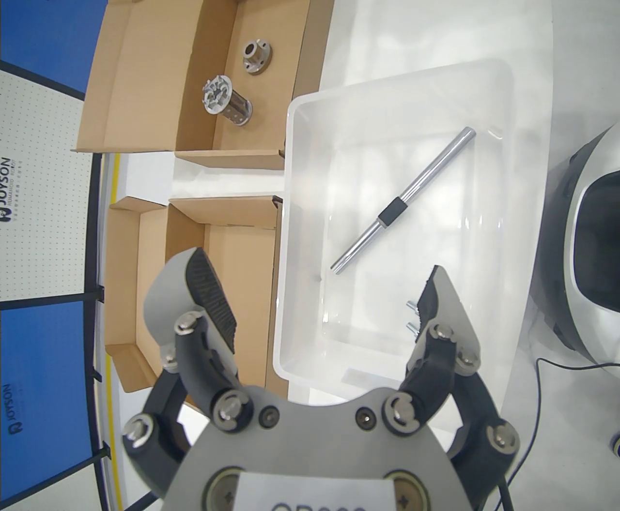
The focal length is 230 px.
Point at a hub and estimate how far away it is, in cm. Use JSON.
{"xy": [256, 55], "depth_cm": 32.7}
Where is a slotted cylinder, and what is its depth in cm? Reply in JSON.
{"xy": [225, 98], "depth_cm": 31.0}
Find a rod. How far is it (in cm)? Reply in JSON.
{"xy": [405, 199], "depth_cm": 26.7}
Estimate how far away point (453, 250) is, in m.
0.249
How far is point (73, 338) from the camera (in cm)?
145.3
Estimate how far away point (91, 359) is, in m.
1.543
